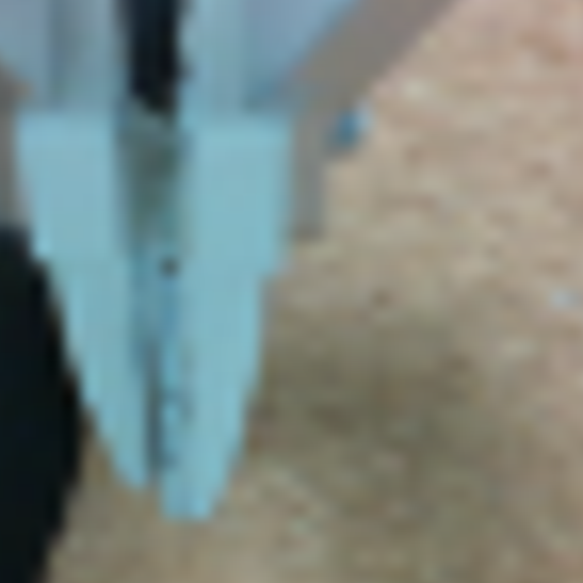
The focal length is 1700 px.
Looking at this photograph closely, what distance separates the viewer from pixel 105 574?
1.094 ft

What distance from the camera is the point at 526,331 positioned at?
34.9 cm

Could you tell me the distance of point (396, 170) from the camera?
0.381 m

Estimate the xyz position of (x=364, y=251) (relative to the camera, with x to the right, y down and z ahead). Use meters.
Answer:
(0.016, -0.009, 0.369)

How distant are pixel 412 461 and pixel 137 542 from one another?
5.7cm

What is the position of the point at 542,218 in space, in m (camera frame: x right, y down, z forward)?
(0.053, -0.015, 0.365)

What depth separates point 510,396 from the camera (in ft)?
1.117

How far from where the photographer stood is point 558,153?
1.228ft

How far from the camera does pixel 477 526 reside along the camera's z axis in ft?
1.066

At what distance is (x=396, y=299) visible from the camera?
360 mm

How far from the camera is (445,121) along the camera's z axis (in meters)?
0.386

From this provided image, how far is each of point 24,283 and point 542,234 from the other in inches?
4.32

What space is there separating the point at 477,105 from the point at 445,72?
0.042 feet

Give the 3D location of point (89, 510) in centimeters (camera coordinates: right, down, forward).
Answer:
(-4.1, 4.5, 34.3)

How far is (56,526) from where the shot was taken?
1.096 ft
